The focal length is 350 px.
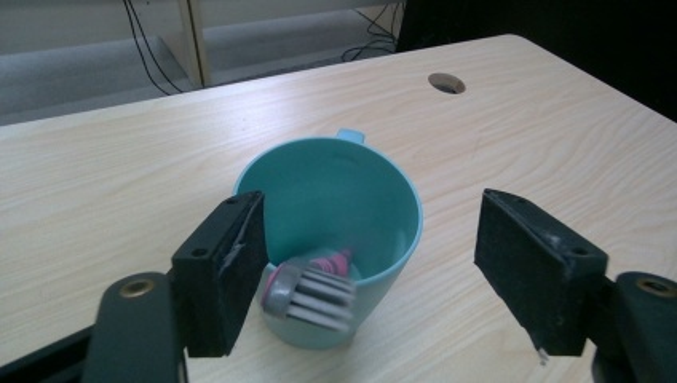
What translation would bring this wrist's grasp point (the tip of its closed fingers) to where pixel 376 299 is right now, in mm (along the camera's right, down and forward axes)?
(8, 42, 47)

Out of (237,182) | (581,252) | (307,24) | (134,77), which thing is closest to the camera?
(581,252)

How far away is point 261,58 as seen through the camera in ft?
5.401

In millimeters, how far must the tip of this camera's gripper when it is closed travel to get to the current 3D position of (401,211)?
69

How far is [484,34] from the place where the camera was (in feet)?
4.288

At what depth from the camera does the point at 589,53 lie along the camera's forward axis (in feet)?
3.186

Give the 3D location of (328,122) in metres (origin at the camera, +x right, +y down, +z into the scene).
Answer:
(-0.011, -0.072, 0.359)

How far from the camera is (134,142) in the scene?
0.303 meters

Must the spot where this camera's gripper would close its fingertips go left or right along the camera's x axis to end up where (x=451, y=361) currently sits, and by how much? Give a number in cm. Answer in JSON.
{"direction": "right", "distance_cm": 6.1}

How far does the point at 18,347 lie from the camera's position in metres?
0.190

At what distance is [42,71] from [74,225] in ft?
5.080

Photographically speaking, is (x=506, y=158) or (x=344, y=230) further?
(x=506, y=158)

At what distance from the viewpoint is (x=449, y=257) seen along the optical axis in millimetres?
267

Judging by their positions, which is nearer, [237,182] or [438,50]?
[237,182]

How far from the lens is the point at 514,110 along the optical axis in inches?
16.68

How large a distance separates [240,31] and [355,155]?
1858 millimetres

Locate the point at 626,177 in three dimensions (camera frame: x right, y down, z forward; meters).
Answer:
(0.307, -0.015, 0.366)

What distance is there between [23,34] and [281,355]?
1.317 meters

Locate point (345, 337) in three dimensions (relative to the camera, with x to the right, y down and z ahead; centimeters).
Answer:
(0.4, 8.9, 21.1)

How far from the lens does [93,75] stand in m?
1.370

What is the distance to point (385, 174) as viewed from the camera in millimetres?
184

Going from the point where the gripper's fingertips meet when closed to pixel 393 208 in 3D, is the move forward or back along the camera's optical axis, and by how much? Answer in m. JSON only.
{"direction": "forward", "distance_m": 0.073}

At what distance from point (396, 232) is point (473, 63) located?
0.407 metres

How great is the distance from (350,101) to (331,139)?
216mm

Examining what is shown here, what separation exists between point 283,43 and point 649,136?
1647 millimetres

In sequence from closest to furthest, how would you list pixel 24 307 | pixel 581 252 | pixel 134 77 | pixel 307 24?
pixel 581 252 → pixel 24 307 → pixel 134 77 → pixel 307 24

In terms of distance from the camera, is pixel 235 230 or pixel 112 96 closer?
pixel 235 230
